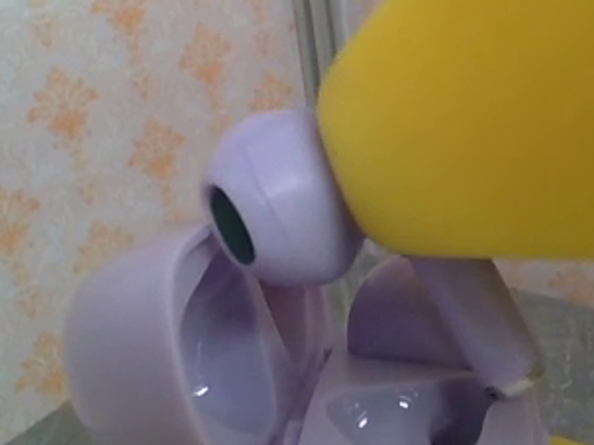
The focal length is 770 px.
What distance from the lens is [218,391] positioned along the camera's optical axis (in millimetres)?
65

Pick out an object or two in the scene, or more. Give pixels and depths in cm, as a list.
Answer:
- lilac earbud [267, 202]: 6.0 cm

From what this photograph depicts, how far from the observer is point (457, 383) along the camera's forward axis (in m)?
0.069

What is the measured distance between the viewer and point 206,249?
0.065 metres

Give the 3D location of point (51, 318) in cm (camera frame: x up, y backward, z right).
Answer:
(-7.3, -62.4, -18.4)

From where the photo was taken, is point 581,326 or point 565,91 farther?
point 581,326

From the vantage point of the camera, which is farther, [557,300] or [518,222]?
[557,300]

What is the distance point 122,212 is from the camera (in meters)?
0.655

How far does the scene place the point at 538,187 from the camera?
0.155 ft

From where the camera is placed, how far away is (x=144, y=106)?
25.66 inches

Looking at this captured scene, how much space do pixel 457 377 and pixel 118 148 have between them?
1.952 ft

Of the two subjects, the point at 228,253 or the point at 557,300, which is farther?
the point at 557,300

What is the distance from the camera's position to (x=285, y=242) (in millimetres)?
61

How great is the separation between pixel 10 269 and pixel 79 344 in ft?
1.836

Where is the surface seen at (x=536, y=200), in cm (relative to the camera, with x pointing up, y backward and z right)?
(0.1, -4.8, 1.5)

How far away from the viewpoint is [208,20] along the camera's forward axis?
68.4 centimetres

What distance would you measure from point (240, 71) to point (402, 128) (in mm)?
687

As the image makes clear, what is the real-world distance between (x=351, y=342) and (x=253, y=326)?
0.041 feet
